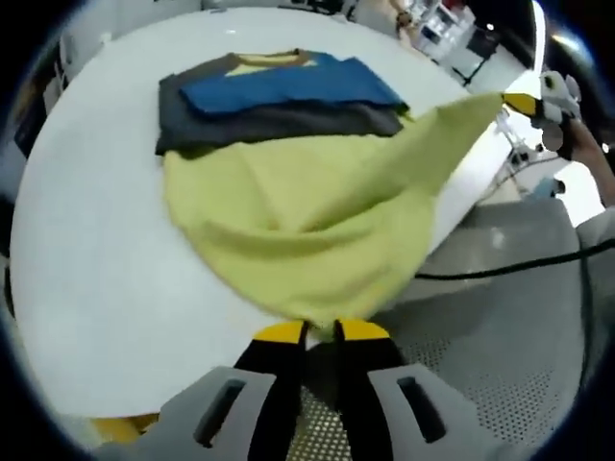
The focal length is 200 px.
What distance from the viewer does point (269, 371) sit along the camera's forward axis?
0.204 feet

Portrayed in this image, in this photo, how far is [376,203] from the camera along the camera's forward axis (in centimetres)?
16.7

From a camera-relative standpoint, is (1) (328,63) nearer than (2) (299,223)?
No

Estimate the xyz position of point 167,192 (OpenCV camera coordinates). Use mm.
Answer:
(-107, -28, 123)

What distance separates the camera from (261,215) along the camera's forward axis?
0.454 ft

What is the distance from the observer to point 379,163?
6.12 inches

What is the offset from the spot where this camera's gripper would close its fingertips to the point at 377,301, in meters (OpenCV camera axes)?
(0.051, 0.002, 0.016)

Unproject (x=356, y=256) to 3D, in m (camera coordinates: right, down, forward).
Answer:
(0.032, 0.019, 0.145)

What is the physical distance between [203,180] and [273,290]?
95 millimetres

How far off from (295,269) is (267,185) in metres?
0.065

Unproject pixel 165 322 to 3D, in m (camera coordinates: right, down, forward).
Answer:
(-0.093, 0.058, 0.096)

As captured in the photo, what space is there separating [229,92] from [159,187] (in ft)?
0.406

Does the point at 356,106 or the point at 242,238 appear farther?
the point at 356,106

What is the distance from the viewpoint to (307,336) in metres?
0.121

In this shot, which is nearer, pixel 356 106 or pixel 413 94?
pixel 356 106

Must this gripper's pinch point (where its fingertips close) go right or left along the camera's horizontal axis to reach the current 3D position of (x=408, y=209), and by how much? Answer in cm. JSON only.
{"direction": "right", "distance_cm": 9.4}

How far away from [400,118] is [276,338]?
0.318m

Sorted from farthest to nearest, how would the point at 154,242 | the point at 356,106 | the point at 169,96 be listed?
the point at 356,106 → the point at 169,96 → the point at 154,242

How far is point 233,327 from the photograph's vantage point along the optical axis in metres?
0.109

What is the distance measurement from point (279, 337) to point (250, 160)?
0.424 feet

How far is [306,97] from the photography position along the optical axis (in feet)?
0.622

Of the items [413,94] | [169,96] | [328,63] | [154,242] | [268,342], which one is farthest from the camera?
[413,94]

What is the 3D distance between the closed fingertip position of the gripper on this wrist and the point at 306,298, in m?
0.008

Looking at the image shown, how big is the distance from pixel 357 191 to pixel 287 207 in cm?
5.5

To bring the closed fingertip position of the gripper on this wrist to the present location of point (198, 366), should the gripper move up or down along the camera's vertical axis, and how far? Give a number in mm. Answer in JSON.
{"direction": "down", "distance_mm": 34}

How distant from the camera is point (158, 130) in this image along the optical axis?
0.138 m

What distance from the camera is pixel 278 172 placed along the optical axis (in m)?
0.156
